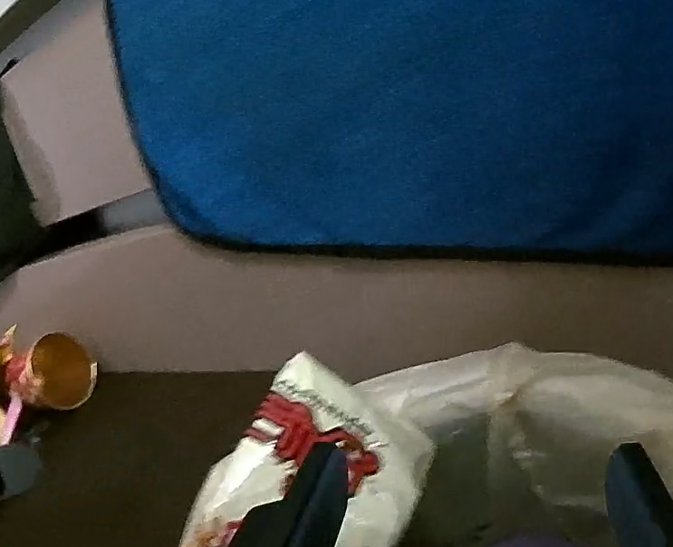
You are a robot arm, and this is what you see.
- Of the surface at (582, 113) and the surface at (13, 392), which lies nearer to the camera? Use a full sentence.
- Of the surface at (582, 113) and the surface at (13, 392), the shallower in depth is the surface at (582, 113).
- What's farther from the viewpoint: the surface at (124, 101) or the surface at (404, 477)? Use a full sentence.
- As for the surface at (124, 101) and the surface at (404, 477), the farther away is the surface at (124, 101).
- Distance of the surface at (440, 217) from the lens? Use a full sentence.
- The depth of the surface at (440, 217) is 10.5 inches.
